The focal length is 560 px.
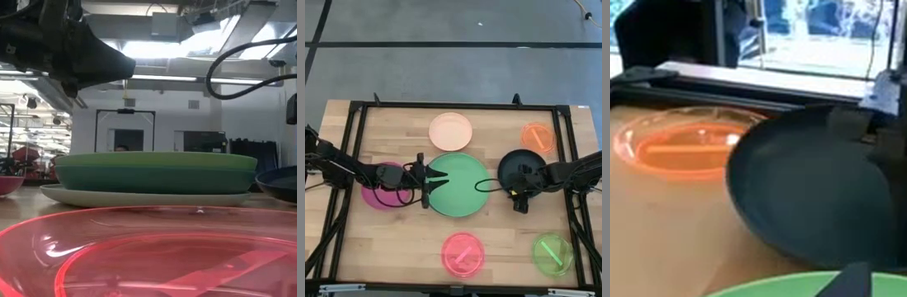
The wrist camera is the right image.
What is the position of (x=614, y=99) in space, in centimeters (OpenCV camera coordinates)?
(-16.2, -5.6, 69.5)

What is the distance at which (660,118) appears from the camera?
643mm

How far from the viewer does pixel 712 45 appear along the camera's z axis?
89.15 inches

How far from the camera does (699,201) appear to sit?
490mm

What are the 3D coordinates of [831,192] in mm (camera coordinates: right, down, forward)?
(60, 35, 445)

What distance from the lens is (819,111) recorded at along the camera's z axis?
0.482 metres

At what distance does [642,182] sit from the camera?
1.726ft

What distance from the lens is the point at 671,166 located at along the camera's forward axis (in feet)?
1.778

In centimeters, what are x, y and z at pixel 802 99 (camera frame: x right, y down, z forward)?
(5.4, -5.7, 66.1)

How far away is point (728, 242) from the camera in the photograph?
432 millimetres

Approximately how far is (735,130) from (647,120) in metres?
0.103

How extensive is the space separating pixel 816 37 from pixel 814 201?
2.614m

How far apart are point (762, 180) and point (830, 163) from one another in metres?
0.061

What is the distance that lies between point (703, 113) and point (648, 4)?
5.866 feet

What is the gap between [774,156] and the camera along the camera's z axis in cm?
46.4

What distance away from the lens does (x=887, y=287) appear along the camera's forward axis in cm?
29.4
